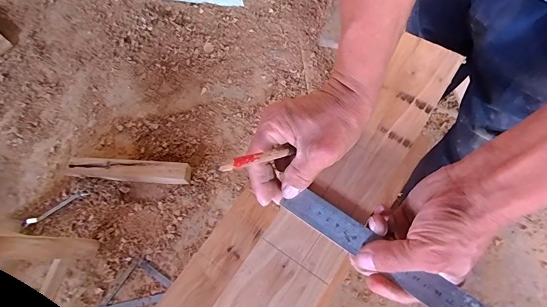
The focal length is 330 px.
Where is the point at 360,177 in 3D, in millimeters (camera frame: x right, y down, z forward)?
(88, 24, 332)

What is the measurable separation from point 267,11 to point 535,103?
3.809 feet

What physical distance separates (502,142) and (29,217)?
1352 mm

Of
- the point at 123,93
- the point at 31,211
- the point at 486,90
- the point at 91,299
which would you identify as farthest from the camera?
the point at 123,93

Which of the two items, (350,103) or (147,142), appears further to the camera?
(147,142)

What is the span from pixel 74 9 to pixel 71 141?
2.216 ft

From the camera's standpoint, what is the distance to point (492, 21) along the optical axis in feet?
1.395

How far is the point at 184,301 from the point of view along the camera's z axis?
18.22 inches

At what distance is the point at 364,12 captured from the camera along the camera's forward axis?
27.7cm

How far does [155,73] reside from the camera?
1.369 m

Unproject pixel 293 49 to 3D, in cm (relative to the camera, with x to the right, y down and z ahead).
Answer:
(8.3, -42.1, 133.7)

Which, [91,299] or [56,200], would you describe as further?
[56,200]

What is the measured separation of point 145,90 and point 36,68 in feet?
1.559

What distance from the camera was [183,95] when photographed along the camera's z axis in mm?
1326

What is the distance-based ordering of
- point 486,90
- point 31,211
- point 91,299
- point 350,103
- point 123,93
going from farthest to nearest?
point 123,93 → point 31,211 → point 91,299 → point 486,90 → point 350,103

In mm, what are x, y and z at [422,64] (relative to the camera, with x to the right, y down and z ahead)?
(175, -105, 382)

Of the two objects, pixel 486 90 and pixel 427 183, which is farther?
pixel 486 90

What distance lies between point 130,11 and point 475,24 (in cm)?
145.5

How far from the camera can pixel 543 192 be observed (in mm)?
234

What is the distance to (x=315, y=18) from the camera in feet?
4.470

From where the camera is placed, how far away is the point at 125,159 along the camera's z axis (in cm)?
115.2

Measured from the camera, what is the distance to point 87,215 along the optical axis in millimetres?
1125

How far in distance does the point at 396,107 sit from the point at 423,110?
2.9 cm
